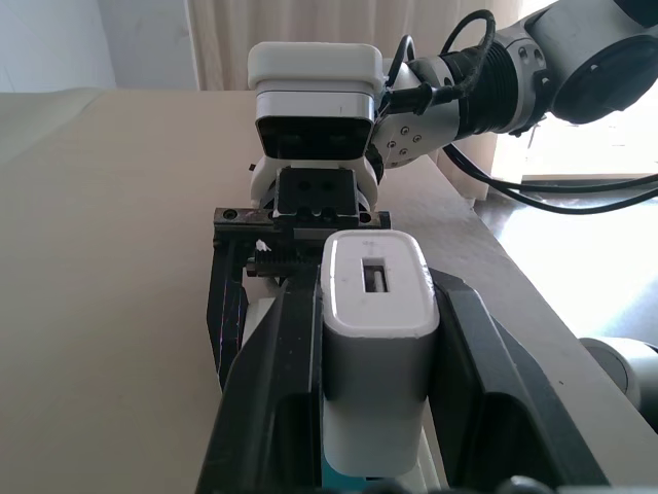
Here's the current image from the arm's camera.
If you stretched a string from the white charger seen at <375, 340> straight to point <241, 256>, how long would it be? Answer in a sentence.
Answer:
My estimate is 0.120 meters.
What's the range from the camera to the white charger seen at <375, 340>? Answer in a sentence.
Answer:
It's about 0.071 meters away.
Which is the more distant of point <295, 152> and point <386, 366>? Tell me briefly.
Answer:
Farther: point <295, 152>
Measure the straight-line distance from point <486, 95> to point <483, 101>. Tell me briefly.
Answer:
~0.004 meters
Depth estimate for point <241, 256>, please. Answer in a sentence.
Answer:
It's 0.181 meters away.
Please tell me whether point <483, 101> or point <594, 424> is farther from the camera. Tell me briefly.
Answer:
Point <483, 101>, I'd say.
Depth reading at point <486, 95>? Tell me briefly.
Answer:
Estimated at 0.259 meters.
